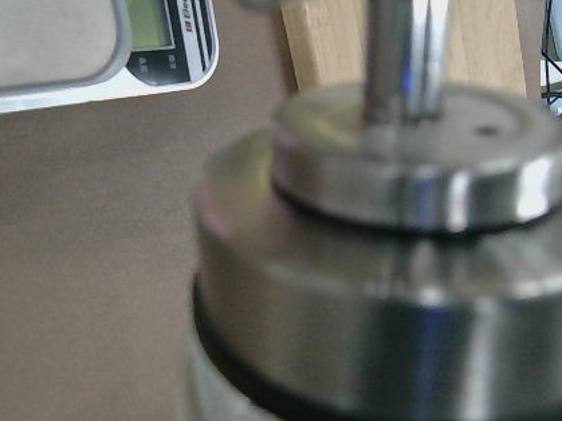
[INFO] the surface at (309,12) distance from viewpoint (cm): 32.5
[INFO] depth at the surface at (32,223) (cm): 24.9
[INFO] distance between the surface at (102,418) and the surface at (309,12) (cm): 22.1
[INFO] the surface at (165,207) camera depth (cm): 28.9
